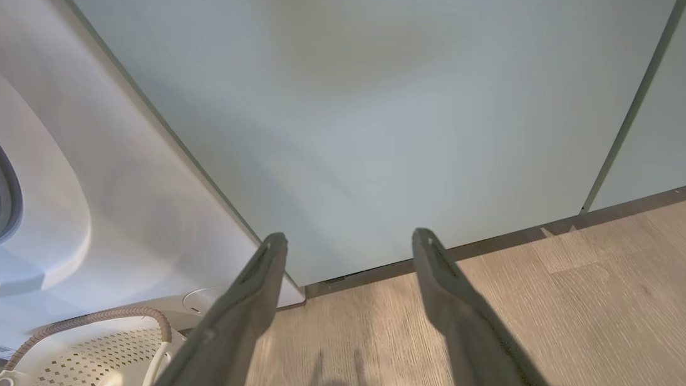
Of the point at 403,158 and the basket @ 76,364, which one is farther from the camera?

The basket @ 76,364.

the depth at the point at 607,269? [m]

Approx. 0.439 metres.

What's the camera depth reading for the point at 314,375? [m]

Approx. 0.444 metres.

Tell me the distance from the viewpoint to the point at 126,306. [m]

Approx. 0.438 metres.

What's the distance from my viewpoint to the point at 472,61? [m]

Approx. 0.240 metres.

Pick the nearer of the point at 264,301 and the point at 564,276.

The point at 264,301.

Straight-line distance, the point at 314,375 to the basket @ 76,364? [m]

Approx. 0.401 metres.

